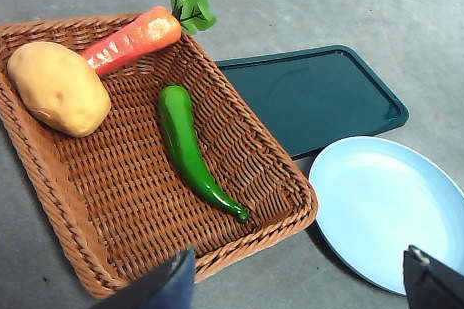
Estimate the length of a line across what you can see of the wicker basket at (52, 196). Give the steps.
Real span ≈ 19.7 cm
Opposite edges: (32, 184), (234, 87)
Span in pixels = √((234 − 32)² + (184 − 87)²) = 224 px
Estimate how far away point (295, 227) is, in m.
0.37
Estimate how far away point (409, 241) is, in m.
0.48
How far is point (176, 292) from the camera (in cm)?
11.0
